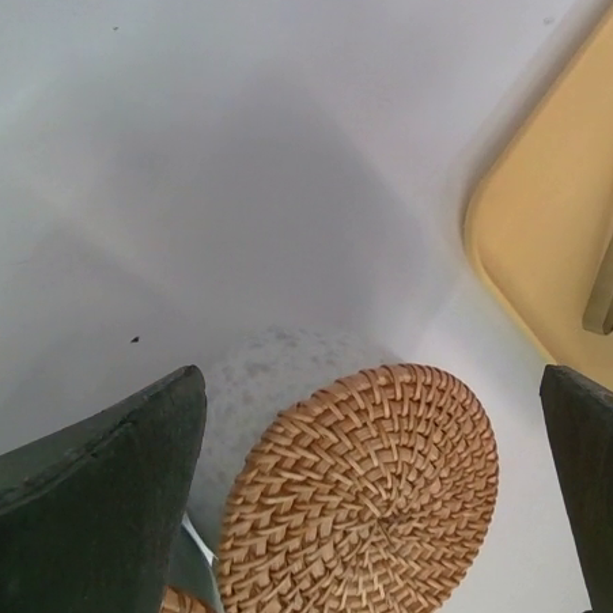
What's the remaining forward stroke to the yellow board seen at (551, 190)?
Answer:
173 mm.
Which way, and how far, should the hand shift sideways to be centered on the yellow board?
Answer:
Right by 97 mm.
